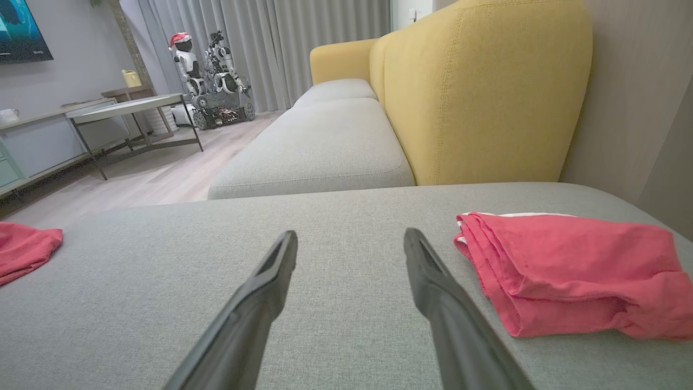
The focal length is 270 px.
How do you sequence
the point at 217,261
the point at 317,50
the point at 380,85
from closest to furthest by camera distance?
1. the point at 217,261
2. the point at 380,85
3. the point at 317,50

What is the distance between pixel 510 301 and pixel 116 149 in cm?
325.2

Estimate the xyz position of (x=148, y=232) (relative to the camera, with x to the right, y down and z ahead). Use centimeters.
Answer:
(-33.3, 2.5, 43.9)

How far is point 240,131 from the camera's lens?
2780 millimetres

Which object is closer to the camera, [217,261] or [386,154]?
[217,261]

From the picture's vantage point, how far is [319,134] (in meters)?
0.875

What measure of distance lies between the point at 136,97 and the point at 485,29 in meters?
3.241

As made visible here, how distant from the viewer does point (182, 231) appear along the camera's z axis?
0.425 meters

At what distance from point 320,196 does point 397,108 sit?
2.153 feet

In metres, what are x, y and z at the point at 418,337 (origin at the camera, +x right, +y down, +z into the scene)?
(0.062, 0.105, 0.231)

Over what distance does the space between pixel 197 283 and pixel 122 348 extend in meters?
0.090

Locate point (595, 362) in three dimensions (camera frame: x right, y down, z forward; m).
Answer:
(0.194, 0.114, 0.197)

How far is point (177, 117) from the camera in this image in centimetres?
325.8

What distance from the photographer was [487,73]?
1.595 ft

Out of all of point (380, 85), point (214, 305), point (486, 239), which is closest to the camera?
point (486, 239)

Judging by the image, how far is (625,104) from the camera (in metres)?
0.442

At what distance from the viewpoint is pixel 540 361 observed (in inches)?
8.03

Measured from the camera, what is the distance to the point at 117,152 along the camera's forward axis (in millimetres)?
2349

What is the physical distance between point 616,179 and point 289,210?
0.602 meters

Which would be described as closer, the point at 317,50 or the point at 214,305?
the point at 214,305

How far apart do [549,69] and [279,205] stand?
1.816 feet

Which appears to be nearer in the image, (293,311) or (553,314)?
(553,314)

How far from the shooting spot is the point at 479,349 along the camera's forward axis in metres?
0.062
